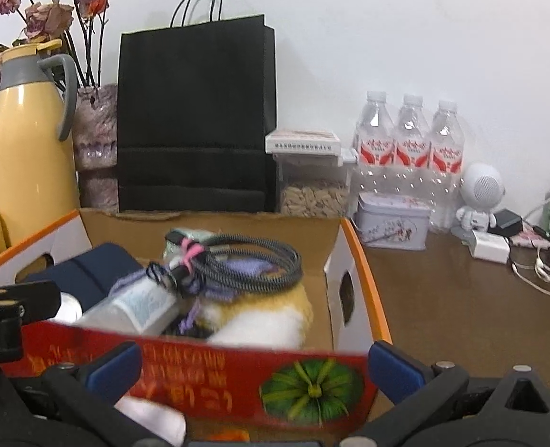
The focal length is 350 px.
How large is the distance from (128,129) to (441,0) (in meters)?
0.59

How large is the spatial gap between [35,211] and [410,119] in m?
0.59

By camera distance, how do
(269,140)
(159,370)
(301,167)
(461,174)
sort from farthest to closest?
(461,174) → (301,167) → (269,140) → (159,370)

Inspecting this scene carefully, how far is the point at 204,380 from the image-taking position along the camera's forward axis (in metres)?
0.18

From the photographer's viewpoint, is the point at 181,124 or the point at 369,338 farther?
the point at 181,124

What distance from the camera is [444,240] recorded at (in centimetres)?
53.3

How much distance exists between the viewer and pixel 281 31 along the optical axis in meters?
0.55

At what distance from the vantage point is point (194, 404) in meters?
0.19

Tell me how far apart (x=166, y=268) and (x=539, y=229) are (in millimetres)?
658

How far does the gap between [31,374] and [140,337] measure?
12.3cm

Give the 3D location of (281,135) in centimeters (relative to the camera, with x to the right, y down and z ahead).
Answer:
(0.9, -11.9, 47.4)

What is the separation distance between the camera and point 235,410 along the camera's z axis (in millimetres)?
192

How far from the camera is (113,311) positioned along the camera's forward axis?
219 millimetres

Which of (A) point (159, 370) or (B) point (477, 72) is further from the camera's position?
(B) point (477, 72)

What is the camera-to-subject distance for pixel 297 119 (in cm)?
59.8

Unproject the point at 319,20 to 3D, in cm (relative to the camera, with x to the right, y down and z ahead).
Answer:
(7.9, -35.1, 53.7)

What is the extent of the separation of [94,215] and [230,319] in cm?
25.8

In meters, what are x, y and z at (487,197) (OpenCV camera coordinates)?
(0.356, -0.050, 0.519)

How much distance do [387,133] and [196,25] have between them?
0.34 metres

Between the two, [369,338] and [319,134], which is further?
[319,134]

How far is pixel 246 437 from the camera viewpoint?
0.599ft

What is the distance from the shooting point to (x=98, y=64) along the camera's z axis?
1.794 feet

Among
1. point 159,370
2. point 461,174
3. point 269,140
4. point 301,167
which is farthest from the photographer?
point 461,174
